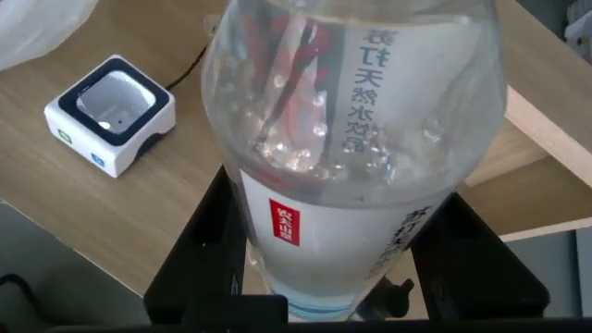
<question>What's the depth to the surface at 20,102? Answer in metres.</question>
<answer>0.362 m</answer>
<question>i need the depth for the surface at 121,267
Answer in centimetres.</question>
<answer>34.2 cm</answer>
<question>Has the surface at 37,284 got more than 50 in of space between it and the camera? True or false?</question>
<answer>false</answer>
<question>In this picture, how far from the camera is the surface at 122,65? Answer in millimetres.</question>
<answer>351 mm</answer>
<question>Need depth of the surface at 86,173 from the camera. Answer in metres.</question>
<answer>0.361 m</answer>
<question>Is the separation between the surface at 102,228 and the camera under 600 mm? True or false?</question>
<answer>true</answer>
